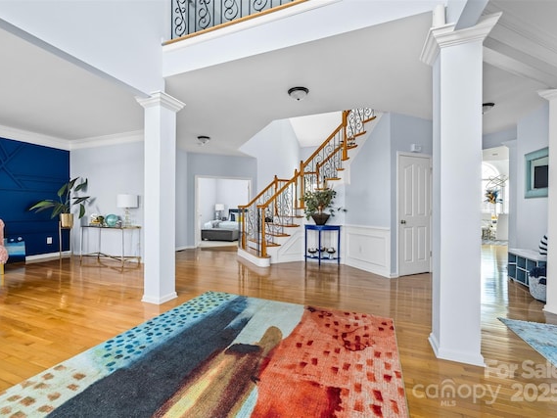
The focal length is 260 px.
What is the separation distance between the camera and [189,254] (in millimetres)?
6441

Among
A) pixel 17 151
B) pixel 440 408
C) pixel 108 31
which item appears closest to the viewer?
pixel 440 408

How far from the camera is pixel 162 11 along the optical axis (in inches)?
124

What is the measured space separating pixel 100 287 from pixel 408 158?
532 centimetres

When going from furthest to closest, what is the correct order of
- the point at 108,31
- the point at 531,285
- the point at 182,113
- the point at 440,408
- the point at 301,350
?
the point at 182,113
the point at 531,285
the point at 108,31
the point at 301,350
the point at 440,408

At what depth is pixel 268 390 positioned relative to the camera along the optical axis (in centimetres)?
164

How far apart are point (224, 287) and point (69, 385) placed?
2160 mm

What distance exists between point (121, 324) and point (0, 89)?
3420 millimetres

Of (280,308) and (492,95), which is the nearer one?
(280,308)

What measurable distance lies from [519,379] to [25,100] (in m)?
6.15

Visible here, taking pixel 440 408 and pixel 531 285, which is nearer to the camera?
pixel 440 408

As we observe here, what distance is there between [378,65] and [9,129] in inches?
258

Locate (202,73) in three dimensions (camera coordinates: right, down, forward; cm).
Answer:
(-89, -157, 298)

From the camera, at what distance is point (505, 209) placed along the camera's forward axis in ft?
33.1

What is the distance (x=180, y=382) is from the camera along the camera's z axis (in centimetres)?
171

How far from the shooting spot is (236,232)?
8856 mm

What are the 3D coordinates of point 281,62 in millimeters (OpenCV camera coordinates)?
(29, -1551, 2734)

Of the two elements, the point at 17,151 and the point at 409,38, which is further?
the point at 17,151

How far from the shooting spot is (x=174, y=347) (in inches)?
83.7

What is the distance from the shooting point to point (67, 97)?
3490 millimetres

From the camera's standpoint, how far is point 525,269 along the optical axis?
3.71m

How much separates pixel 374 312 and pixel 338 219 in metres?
2.68

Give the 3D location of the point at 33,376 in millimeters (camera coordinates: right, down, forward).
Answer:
(-1693, 1158, 1744)
